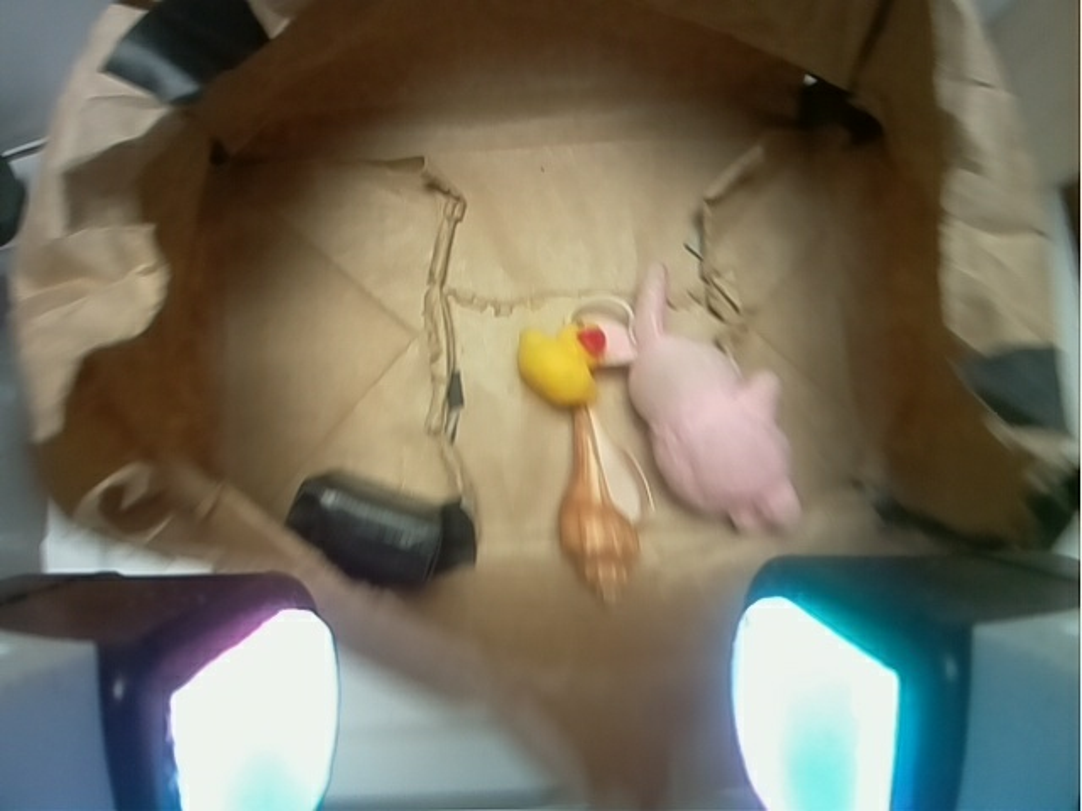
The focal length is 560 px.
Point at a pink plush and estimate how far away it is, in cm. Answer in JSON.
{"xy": [715, 435], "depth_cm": 17.8}
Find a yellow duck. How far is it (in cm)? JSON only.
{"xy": [558, 364], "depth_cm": 18.8}
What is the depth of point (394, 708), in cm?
20.4
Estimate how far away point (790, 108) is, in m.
0.21
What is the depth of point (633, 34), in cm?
19.9
